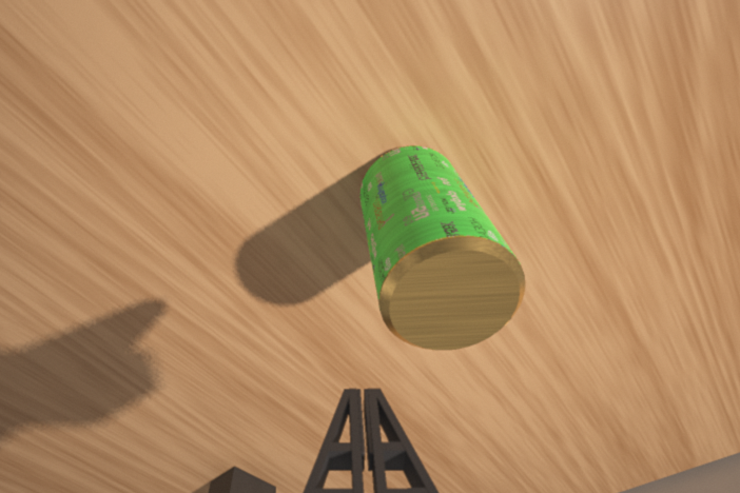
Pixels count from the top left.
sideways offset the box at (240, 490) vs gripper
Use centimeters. 10.7 centimeters to the left.
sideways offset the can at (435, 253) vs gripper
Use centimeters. 3.3 centimeters to the right.
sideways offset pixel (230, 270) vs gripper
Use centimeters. 8.8 centimeters to the left.
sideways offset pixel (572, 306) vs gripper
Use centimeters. 19.0 centimeters to the right.
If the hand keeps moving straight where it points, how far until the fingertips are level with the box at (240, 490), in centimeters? 15.6 centimeters.
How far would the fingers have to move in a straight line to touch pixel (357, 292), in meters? 0.196 meters.
